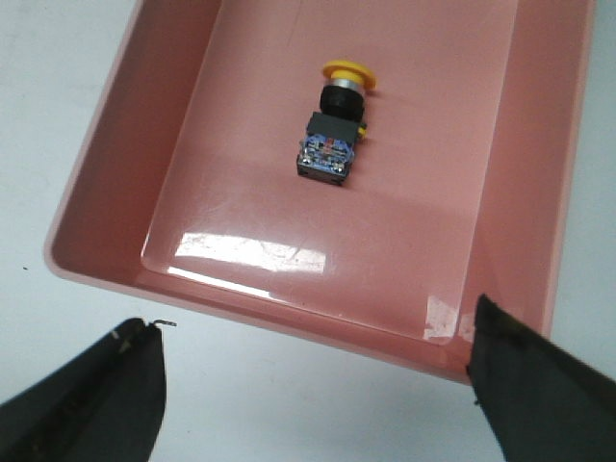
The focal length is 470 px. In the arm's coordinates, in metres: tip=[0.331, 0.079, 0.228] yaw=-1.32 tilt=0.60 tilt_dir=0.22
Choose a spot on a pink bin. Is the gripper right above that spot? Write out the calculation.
Pink bin: at (242, 135)
Going straight down, the gripper lands at: (312, 342)
Gap right in the image ≈ -0.046 m
Gap up in the image ≈ 0.143 m
Image right, in the arm's axes = (cos(yaw), sin(yaw)) = (cos(-1.32), sin(-1.32)) = (0.248, -0.969)
Image up, in the arm's axes = (-sin(yaw), cos(yaw)) = (0.969, 0.248)
Move = gap right * image right + gap up * image up = -0.046 * (0.248, -0.969) + 0.143 * (0.969, 0.248) = (0.127, 0.080) m
Goal = tip + move = (0.331, 0.079) + (0.127, 0.080) = (0.458, 0.159) m
Distance to move = sqrt(0.127^2 + 0.080^2) = 0.150 m
Lined up (within 0.02 m)? 0.150 >= 0.02, so no
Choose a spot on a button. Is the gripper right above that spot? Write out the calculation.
Button: at (334, 124)
Going straight down, the gripper lands at: (312, 342)
Gap right in the image ≈ 0.019 m
Gap up in the image ≈ 0.137 m
Image right, in the arm's axes = (cos(yaw), sin(yaw)) = (cos(-1.32), sin(-1.32)) = (0.248, -0.969)
Image up, in the arm's axes = (-sin(yaw), cos(yaw)) = (0.969, 0.248)
Move = gap right * image right + gap up * image up = 0.019 * (0.248, -0.969) + 0.137 * (0.969, 0.248) = (0.137, 0.016) m
Goal = tip + move = (0.331, 0.079) + (0.137, 0.016) = (0.468, 0.095) m
Distance to move = sqrt(0.137^2 + 0.016^2) = 0.138 m
Lined up (within 0.02 m)? 0.138 >= 0.02, so no
